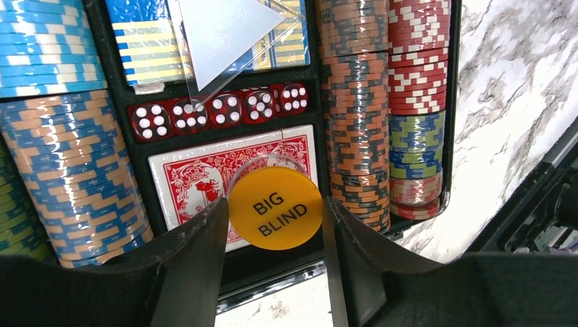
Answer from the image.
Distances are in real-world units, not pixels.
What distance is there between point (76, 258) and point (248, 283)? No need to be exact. 8 cm
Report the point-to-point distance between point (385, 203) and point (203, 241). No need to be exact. 12 cm
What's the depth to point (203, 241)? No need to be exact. 10 cm
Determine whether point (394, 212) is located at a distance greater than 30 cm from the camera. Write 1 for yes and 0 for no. 0
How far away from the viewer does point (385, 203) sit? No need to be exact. 18 cm
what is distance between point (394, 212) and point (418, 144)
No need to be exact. 5 cm
